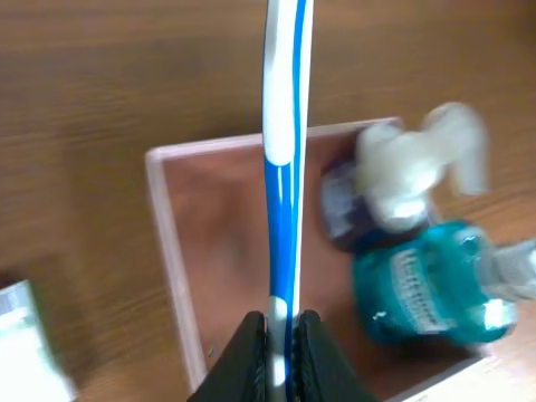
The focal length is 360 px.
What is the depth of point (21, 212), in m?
0.27
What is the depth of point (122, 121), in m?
0.32
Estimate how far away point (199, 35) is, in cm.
37.5
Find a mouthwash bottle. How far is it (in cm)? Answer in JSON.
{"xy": [442, 285], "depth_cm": 22.7}
